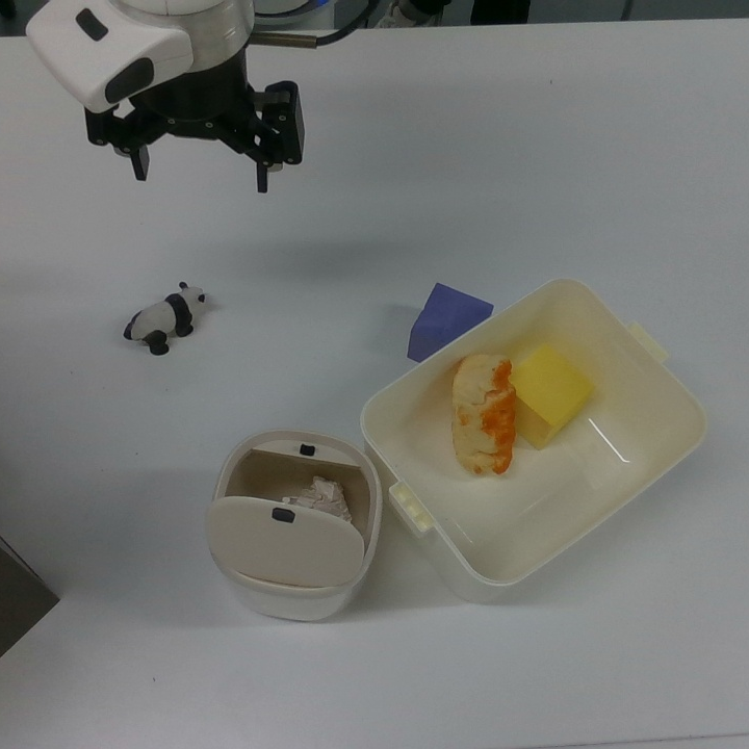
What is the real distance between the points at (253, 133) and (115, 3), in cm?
16.7
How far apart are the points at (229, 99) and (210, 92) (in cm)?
2.1
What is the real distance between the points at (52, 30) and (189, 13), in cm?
8.1
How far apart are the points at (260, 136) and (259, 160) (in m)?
0.019
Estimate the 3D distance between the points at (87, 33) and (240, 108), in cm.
13.1
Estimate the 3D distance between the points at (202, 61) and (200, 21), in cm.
3.3
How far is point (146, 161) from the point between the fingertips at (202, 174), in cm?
4.4
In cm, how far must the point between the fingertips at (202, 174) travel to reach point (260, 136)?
6.5
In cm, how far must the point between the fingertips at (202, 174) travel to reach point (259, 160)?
6.5
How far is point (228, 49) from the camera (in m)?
0.542
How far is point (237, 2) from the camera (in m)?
0.516
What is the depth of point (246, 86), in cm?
61.8
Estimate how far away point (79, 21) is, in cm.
51.5
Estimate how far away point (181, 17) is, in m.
0.502
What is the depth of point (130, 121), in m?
0.673
